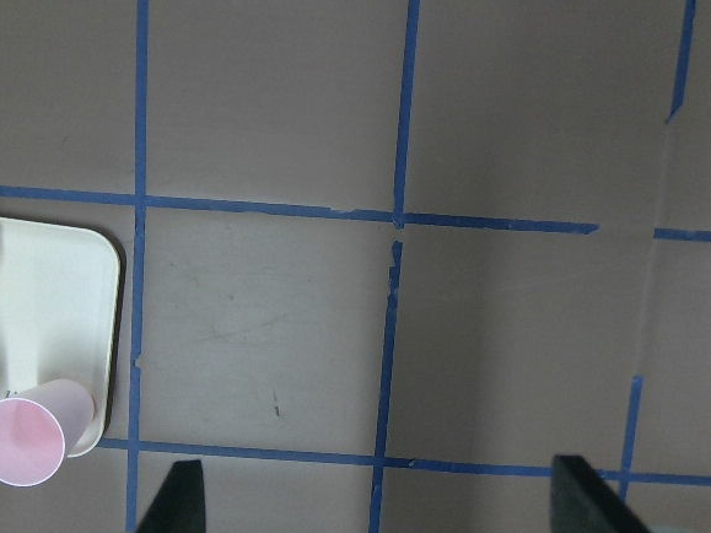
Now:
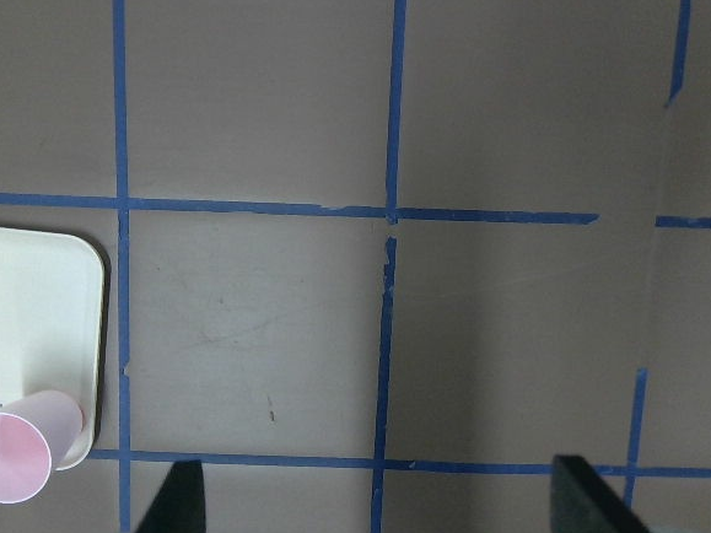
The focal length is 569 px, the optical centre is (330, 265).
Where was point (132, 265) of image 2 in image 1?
[146, 261]
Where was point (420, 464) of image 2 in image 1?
[419, 463]
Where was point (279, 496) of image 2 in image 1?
[281, 490]
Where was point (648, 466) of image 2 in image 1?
[641, 471]
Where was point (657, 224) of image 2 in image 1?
[655, 235]
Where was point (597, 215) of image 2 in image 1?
[597, 225]
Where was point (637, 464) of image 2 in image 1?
[631, 470]
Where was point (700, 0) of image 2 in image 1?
[702, 21]
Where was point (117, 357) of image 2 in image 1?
[129, 349]
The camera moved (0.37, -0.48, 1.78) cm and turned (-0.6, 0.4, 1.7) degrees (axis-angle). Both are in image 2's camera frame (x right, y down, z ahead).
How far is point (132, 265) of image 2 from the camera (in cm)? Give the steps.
In image 1: (146, 261)
Lens distortion: small
Without the rotation = (146, 261) rotated by (0.6, -0.4, -1.7) degrees = (141, 261)
Shift in x = 141 - 132 = 9 px, too small to triangulate
Depth by eye ≈ 51.5 cm
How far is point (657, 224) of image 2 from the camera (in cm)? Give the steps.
In image 1: (655, 235)
Lens distortion: small
Without the rotation = (655, 235) rotated by (0.6, -0.4, -1.7) degrees = (649, 220)
Shift in x = 649 - 657 = -8 px, too small to triangulate
Depth by eye ≈ 51.0 cm
